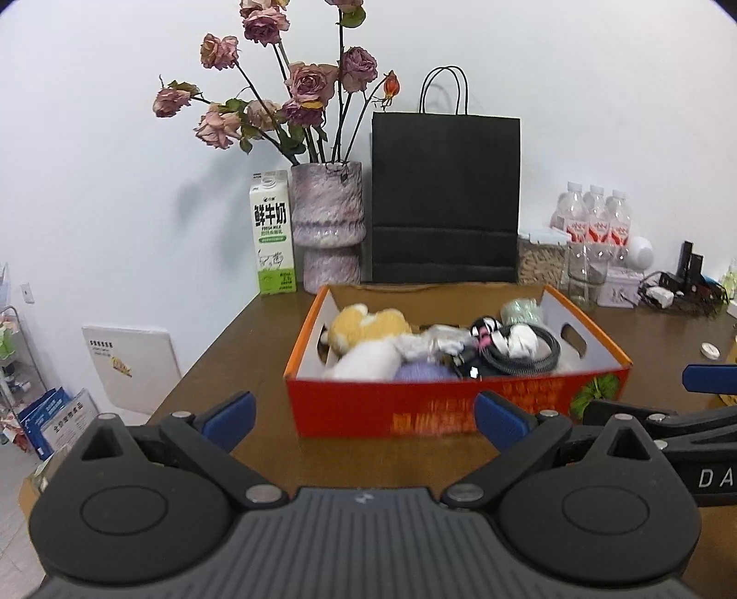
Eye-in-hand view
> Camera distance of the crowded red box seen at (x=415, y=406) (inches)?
approx. 10.9 inches
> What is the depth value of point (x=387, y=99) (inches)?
approx. 15.8 inches
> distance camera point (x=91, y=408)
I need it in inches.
approx. 40.3 inches
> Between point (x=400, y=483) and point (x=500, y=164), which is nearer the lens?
point (x=400, y=483)
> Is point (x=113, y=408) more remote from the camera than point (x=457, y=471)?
yes
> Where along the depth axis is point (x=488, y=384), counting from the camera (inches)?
approx. 10.4 inches
